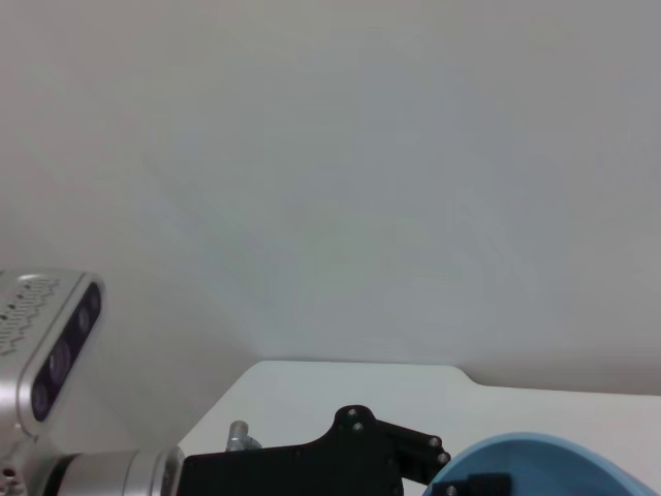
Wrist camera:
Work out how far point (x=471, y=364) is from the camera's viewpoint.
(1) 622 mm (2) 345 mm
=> 1
